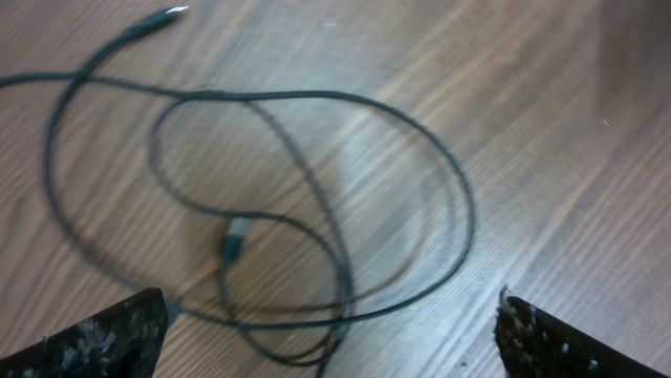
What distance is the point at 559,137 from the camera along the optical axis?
0.256 metres

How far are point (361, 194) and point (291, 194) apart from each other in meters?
0.050

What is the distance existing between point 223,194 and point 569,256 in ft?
0.884

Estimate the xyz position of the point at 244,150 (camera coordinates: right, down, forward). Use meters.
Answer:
(-0.064, -0.027, 0.237)

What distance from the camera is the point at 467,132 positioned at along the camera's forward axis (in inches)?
9.81

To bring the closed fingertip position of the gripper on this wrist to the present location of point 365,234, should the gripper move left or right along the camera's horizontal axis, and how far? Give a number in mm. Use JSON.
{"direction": "right", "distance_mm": 22}

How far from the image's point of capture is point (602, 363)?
60 mm

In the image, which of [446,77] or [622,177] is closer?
[446,77]

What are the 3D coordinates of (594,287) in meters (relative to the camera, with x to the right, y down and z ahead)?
(0.208, 0.079, 0.272)

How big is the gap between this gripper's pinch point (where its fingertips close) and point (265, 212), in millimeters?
156

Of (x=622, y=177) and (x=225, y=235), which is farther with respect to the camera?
(x=622, y=177)

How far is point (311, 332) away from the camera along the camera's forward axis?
0.836ft

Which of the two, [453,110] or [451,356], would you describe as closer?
[453,110]

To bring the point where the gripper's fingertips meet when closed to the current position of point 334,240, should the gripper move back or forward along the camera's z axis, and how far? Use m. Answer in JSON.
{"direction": "forward", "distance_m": 0.154}

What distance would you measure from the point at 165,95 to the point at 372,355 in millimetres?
241

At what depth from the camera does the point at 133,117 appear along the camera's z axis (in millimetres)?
228

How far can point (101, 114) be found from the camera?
226mm

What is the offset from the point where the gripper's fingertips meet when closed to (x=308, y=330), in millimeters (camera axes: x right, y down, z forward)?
(-20, 71, 159)

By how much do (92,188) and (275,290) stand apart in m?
0.144

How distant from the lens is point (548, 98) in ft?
0.826

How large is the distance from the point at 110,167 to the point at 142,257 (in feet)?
0.216

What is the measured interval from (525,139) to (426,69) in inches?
3.62

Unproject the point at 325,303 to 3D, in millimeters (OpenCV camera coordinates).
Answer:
(-8, 85, 253)

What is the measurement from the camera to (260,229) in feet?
0.798

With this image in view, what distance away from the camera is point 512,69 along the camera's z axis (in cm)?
24.7
